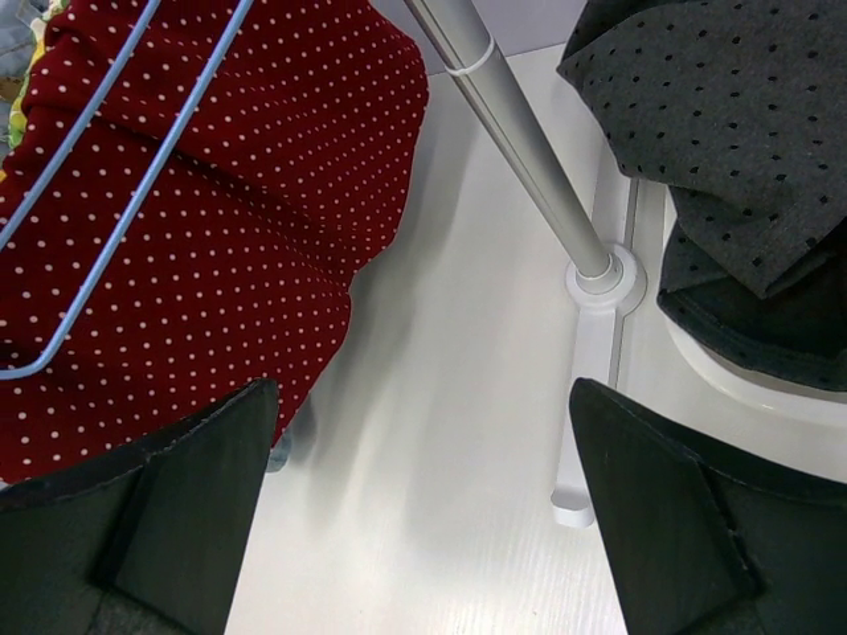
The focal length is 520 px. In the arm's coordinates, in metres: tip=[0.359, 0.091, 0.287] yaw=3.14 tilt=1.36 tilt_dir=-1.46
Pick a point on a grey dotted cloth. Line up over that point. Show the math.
Grey dotted cloth: pixel (716, 98)
Where the gripper would land: (611, 501)
Error right in the image: about 0.118 m
Error up in the image: about 0.202 m
Image right, in the arm's axes = (cos(yaw), sin(yaw)) = (cos(3.14), sin(3.14)) = (-1.000, 0.002)
Image up, in the arm's axes = (-sin(yaw), cos(yaw)) = (-0.002, -1.000)
Move = error right * image right + error up * image up = 0.118 * (-1.000, 0.002) + 0.202 * (-0.002, -1.000) = (-0.118, -0.202) m
Target = tip + move = (0.359, 0.091) + (-0.118, -0.202) = (0.241, -0.111) m
Length of the move = sqrt((-0.118)^2 + (-0.202)^2) = 0.234 m
Already lined up (within 0.02 m)? 0.234 >= 0.02, so no
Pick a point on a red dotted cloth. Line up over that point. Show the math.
Red dotted cloth: pixel (278, 195)
Where the gripper would land: (611, 501)
Error right in the image: about -0.154 m
Error up in the image: about 0.189 m
Image right, in the arm's axes = (cos(yaw), sin(yaw)) = (cos(3.14), sin(3.14)) = (-1.000, 0.002)
Image up, in the arm's axes = (-sin(yaw), cos(yaw)) = (-0.002, -1.000)
Move = error right * image right + error up * image up = -0.154 * (-1.000, 0.002) + 0.189 * (-0.002, -1.000) = (0.154, -0.189) m
Target = tip + move = (0.359, 0.091) + (0.154, -0.189) = (0.513, -0.098) m
Length of the move = sqrt(0.154^2 + (-0.189)^2) = 0.244 m
Already lined up (within 0.02 m)? 0.244 >= 0.02, so no
